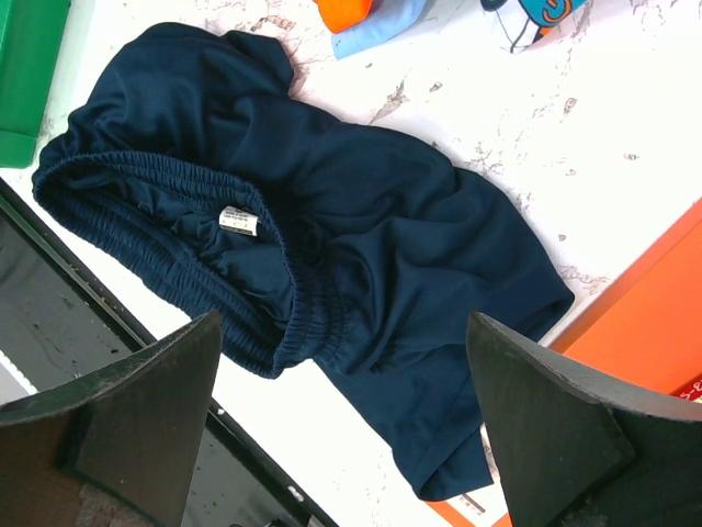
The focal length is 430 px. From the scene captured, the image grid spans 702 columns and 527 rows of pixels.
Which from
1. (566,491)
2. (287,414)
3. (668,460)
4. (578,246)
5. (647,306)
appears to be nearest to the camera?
(668,460)

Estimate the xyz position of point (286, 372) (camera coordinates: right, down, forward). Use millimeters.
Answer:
(-56, 97, 383)

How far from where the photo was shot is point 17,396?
456mm

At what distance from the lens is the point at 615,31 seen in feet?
0.99

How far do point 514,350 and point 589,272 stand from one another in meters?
0.25

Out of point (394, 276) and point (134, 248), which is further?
point (134, 248)

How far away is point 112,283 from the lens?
0.42m

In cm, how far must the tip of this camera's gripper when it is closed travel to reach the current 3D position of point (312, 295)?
13.4

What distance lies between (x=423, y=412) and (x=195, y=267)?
214 millimetres

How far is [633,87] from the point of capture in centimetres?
30.1

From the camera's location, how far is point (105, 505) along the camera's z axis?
78 millimetres

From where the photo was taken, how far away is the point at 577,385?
8.3 centimetres

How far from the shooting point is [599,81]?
0.31m

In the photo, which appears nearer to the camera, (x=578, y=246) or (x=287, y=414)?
(x=578, y=246)

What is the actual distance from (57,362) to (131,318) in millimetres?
99

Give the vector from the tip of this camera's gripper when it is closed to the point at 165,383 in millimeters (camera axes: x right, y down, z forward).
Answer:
(-42, 8, -46)

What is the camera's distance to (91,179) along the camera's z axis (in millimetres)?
350

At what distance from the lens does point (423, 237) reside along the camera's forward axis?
302 millimetres

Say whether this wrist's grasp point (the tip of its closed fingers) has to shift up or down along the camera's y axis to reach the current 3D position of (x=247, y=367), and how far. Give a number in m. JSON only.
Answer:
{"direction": "down", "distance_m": 0.058}

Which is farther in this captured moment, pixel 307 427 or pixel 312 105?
pixel 307 427

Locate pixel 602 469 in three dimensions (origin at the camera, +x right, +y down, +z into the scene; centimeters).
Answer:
(4.2, 3.4, 7.0)

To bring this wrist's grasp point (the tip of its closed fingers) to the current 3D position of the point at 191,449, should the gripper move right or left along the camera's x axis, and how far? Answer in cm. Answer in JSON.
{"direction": "left", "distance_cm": 4.3}

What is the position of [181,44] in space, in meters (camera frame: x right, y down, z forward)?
(-0.128, -0.168, 0.324)

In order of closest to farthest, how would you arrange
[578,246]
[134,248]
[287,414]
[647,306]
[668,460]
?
[668,460]
[647,306]
[578,246]
[134,248]
[287,414]

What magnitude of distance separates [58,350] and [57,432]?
0.46 meters

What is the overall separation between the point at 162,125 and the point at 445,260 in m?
0.24

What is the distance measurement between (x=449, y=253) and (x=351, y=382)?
134mm
